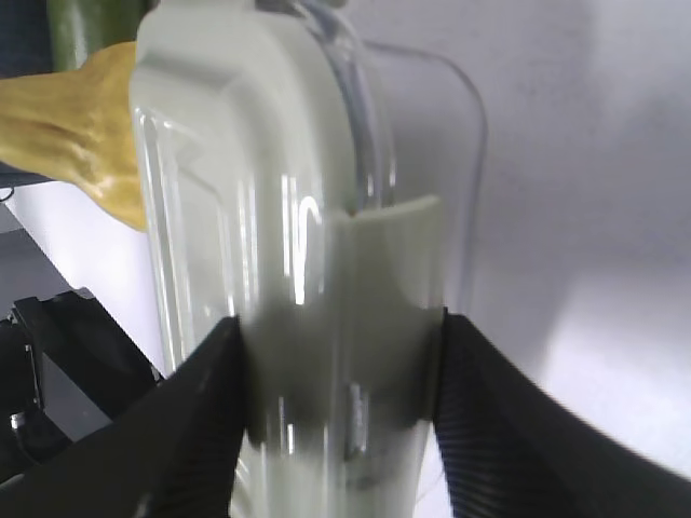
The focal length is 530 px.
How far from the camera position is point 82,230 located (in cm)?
44.0

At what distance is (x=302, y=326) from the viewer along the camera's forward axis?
97 mm

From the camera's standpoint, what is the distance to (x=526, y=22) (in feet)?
0.388

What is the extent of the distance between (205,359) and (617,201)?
90 mm

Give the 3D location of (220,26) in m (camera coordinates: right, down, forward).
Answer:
(-0.024, -0.041, 0.102)

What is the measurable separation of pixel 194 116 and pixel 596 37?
0.083m

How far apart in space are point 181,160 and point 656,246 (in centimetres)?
10.3

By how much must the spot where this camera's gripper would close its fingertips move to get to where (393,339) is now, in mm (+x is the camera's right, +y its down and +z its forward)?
(9, -7, -26)

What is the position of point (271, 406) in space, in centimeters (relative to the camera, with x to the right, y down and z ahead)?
(-1.6, 3.4, 11.0)

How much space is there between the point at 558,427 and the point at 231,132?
0.240ft

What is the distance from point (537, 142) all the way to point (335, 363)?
7.0 centimetres

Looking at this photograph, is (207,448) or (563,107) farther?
(563,107)

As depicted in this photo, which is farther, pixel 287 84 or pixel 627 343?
pixel 627 343

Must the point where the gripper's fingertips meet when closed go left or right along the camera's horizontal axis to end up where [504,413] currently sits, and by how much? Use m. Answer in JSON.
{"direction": "right", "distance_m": 0.024}

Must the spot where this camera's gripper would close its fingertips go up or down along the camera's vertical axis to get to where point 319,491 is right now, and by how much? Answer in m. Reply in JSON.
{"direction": "down", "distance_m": 0.026}

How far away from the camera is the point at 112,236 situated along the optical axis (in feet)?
1.251

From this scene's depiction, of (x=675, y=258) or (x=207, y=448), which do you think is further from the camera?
(x=675, y=258)

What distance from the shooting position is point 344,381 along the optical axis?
9.7 cm

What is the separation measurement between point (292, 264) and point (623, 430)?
90 millimetres

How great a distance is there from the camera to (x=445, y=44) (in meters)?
0.136

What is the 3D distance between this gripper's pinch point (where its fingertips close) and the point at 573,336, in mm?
57

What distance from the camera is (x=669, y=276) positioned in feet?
0.359

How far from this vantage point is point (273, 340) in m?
0.103

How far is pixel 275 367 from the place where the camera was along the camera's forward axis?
105mm

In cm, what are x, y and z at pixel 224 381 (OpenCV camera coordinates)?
(-2.1, 2.4, 9.0)
